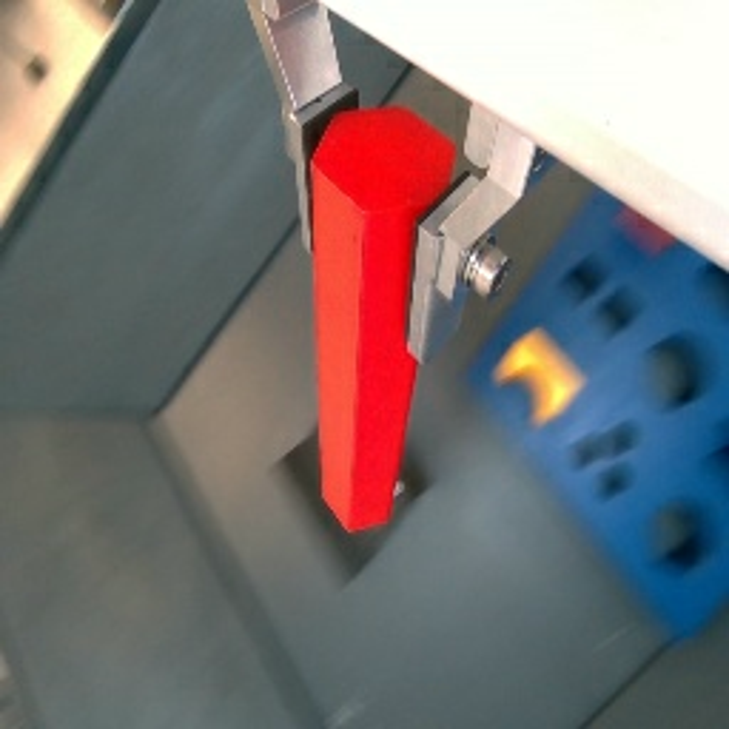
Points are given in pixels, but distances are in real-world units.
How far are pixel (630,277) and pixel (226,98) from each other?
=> 405 millimeters
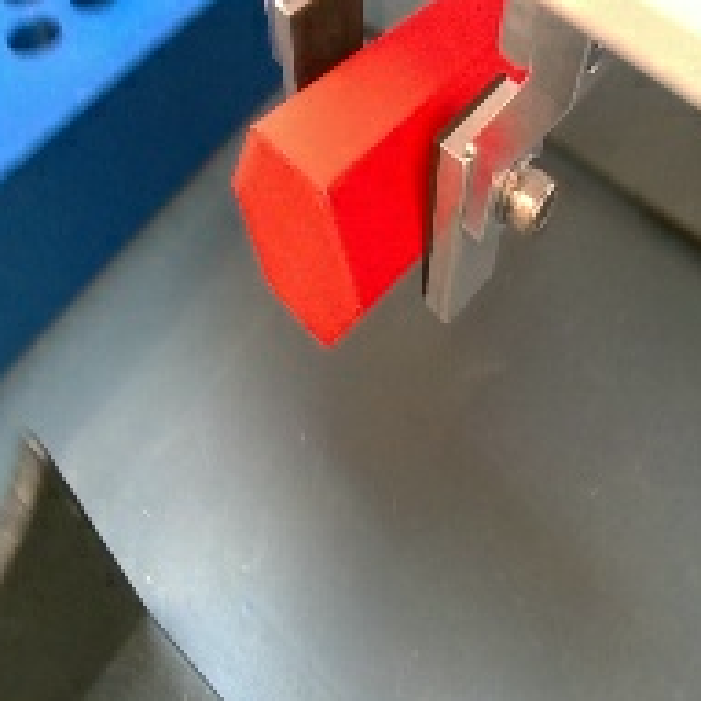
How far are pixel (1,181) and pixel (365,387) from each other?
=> 122 millimeters
